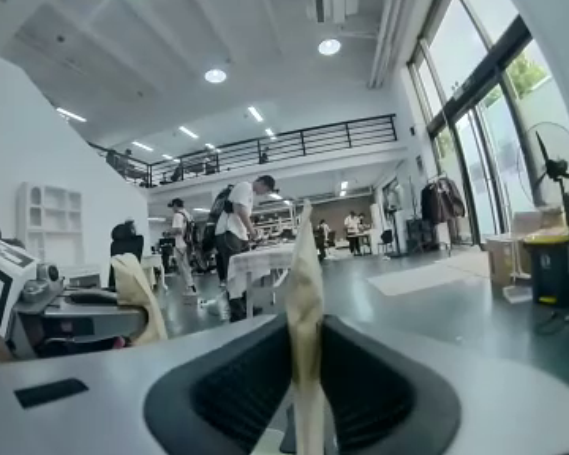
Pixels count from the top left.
Prompt: Is the camera more than 15 metres away from the surface at (182, 130)? (Y/N)
Response: N.

Prompt: Is the camera more than 9.7 metres away from the surface at (459, 234)? (Y/N)
Response: N.

Prompt: Is the camera more than 1 metre away from the surface at (484, 84)? (Y/N)
Response: Y.

Prompt: Is the camera more than 2 metres away from the surface at (339, 29)? (Y/N)
Response: Y.

Prompt: Is the camera more than 1.5 metres away from the surface at (470, 22)? (Y/N)
Response: Y.

